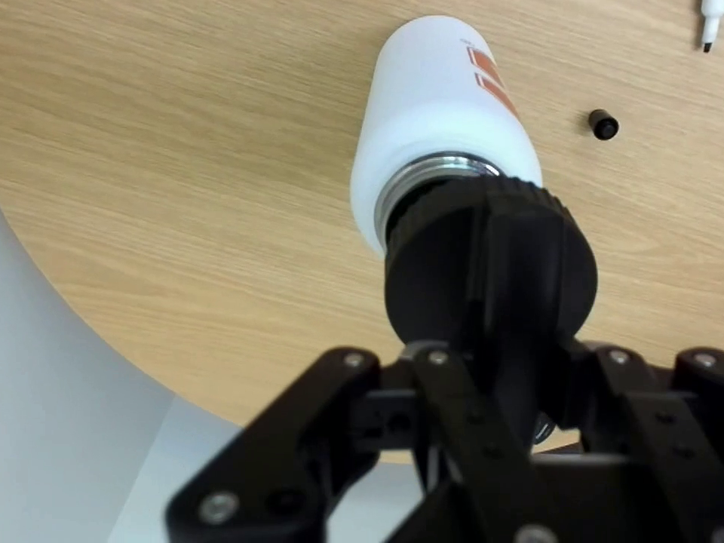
1. For this image, is the small black marker cap seen at [602, 124] less than 20 cm away from the camera?
[a] Yes
[b] No
b
2. Distance from the lid seen at [427, 279] to the small black marker cap seen at [602, 124]?
[a] 30.2 cm
[b] 20.1 cm
a
3. I'd like the distance from the camera to point [479, 87].
[a] 12.5 cm
[b] 55.9 cm
[c] 26.4 cm
c
4. Which lies at a shorter distance from the camera: point [98, 137] or point [173, 289]?
[a] point [98, 137]
[b] point [173, 289]
a
5. Find which of point [542, 305] and the lid seen at [427, 279] lies farther from the camera.
[a] point [542, 305]
[b] the lid seen at [427, 279]
b
6. Who's farther from the camera here, point [273, 24] or point [689, 396]?
[a] point [273, 24]
[b] point [689, 396]
a
7. If I'm looking through this camera, how far away is point [366, 253]?
[a] 51.6 cm
[b] 200.2 cm
[c] 127.4 cm
[d] 81.0 cm
a
